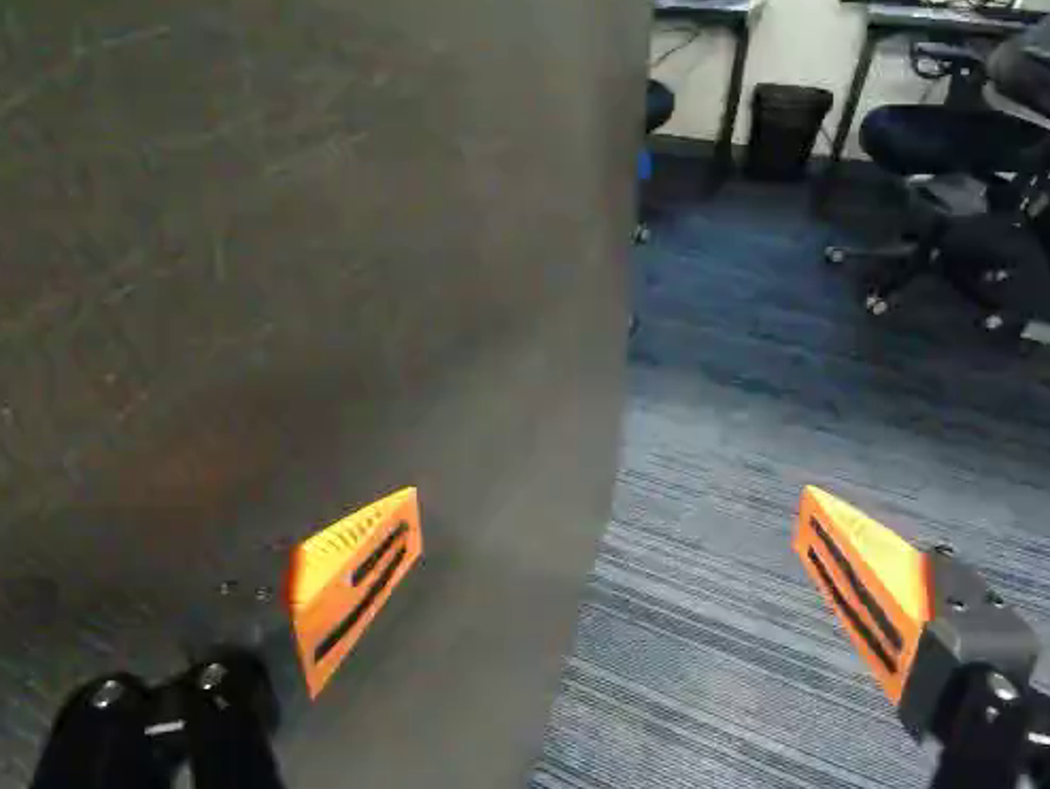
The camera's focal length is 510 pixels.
Q1. Where along the depth axis is the office chair at (1044, 69), counting from the camera? Use centimetres.
A1. 130 cm

Q2. Test: the black bin at (789, 132) width greater than 16 cm?
A2. Yes

Q3. The black bin at (789, 132) is how far from the camera? Use centimetres.
A3. 245 cm

